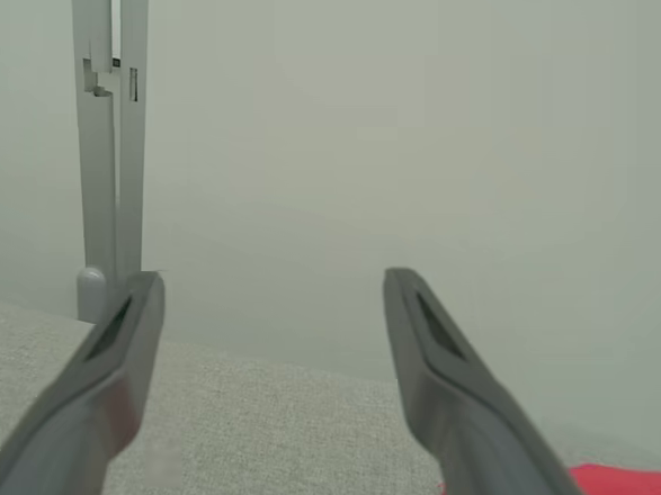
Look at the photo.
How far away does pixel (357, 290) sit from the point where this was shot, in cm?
In this image, the depth of pixel (357, 290) is roughly 67.3 cm.
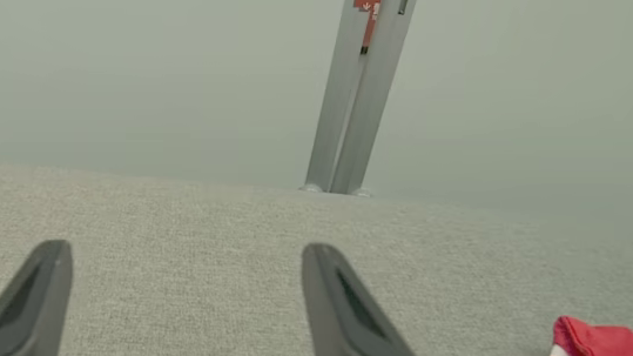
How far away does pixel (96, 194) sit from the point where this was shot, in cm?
In this image, the depth of pixel (96, 194) is roughly 39.6 cm.
